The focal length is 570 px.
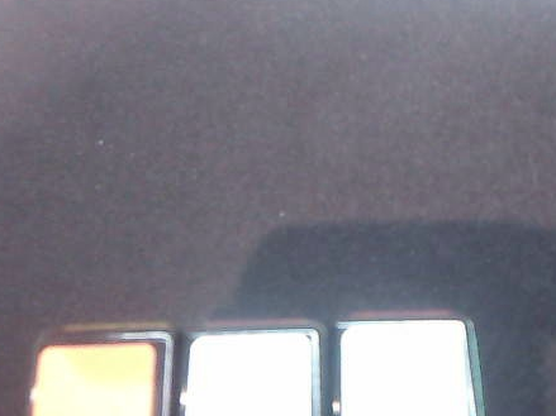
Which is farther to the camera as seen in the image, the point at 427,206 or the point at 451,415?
the point at 427,206

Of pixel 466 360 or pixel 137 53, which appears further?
pixel 137 53

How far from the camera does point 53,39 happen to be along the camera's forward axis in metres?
0.185

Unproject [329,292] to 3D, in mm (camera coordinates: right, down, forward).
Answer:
(12, 20, 135)

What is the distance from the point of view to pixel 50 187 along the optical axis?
0.547 feet

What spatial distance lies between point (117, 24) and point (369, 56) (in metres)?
0.078

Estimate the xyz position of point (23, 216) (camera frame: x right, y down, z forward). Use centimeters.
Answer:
(-6.9, 0.3, 16.6)

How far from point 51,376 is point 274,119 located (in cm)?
9.3

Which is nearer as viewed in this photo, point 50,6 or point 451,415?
point 451,415

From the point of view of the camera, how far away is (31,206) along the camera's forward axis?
6.55 inches

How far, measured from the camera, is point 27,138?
17.5cm

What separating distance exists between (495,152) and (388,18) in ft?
0.163

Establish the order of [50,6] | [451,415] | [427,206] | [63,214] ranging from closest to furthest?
[451,415] < [427,206] < [63,214] < [50,6]

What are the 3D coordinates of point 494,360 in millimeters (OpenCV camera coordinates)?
(47, 34, 122)

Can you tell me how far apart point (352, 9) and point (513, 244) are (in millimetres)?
80

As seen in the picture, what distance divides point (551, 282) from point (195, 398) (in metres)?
0.086

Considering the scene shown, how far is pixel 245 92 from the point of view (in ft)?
0.532

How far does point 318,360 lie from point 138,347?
0.025 metres

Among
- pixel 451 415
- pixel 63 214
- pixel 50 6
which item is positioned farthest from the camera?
pixel 50 6

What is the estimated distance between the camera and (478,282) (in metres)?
0.128

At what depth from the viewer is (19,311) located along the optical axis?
0.156 m

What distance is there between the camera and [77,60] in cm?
18.0

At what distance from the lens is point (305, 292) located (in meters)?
0.137
